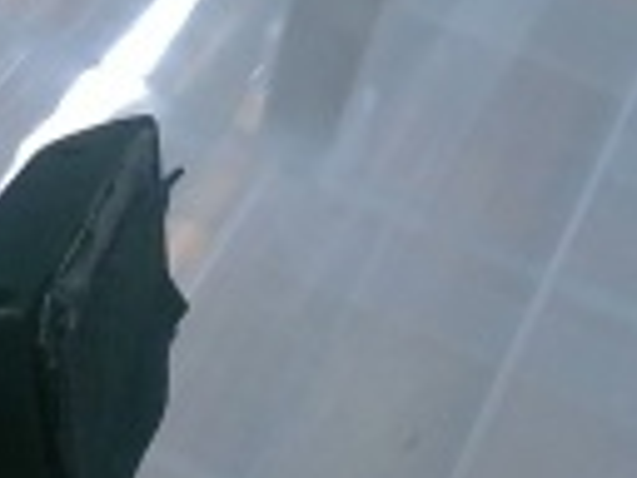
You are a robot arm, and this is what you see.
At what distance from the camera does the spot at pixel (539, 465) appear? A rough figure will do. 314 millimetres
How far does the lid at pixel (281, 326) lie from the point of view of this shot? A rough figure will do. 336 millimetres
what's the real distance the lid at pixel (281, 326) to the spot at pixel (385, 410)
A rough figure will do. 42 millimetres
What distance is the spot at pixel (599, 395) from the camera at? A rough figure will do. 326 millimetres
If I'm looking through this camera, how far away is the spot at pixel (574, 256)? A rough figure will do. 349 millimetres
